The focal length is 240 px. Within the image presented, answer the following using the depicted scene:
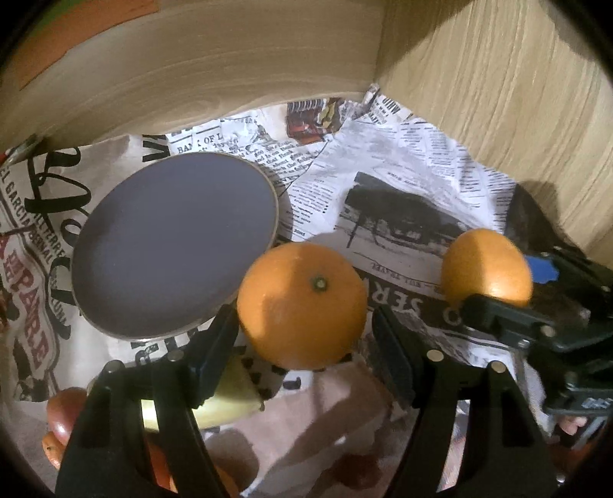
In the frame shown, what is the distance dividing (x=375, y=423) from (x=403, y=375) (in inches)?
2.29

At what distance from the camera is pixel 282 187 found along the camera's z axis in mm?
217

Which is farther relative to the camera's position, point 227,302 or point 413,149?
point 413,149

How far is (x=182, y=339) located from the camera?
12.7cm

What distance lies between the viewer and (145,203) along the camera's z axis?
186 millimetres

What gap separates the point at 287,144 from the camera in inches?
10.82

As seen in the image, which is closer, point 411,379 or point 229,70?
point 411,379

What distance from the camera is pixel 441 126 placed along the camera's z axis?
248 millimetres

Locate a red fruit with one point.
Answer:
(63, 413)

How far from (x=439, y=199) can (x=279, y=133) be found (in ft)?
0.729

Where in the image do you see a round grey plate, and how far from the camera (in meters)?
(176, 245), 0.164 meters

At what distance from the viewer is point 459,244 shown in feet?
0.366

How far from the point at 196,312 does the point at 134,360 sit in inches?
2.55

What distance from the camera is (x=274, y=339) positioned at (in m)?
0.094

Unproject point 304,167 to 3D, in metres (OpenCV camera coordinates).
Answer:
(-0.002, -0.087, 0.248)

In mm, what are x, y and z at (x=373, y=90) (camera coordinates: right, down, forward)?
(106, -247, 301)

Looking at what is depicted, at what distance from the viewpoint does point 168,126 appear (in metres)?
0.233

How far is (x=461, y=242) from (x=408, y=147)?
9.80 inches

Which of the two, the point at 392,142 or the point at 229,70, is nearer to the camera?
the point at 229,70
